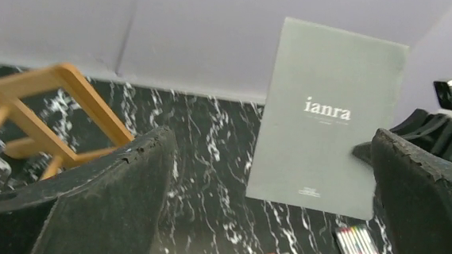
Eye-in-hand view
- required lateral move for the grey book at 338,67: right
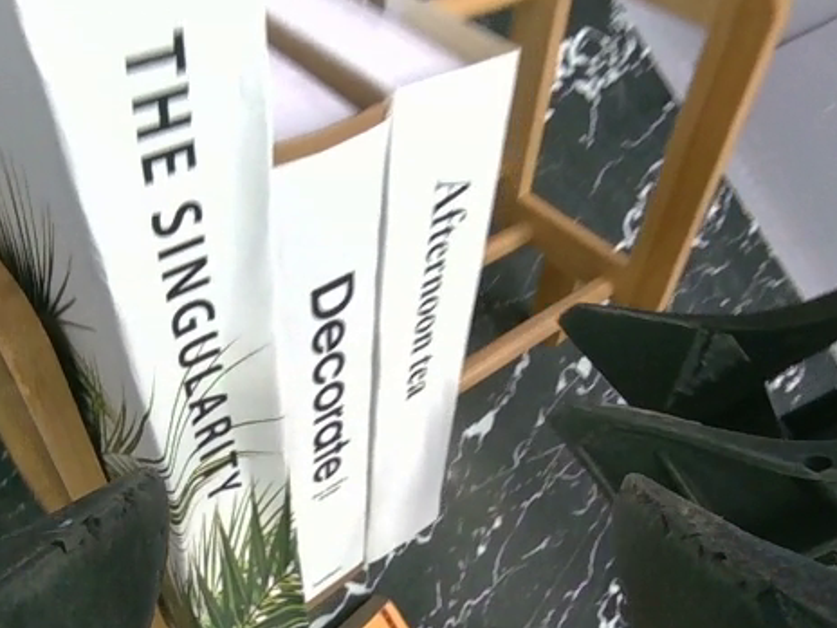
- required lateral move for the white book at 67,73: left
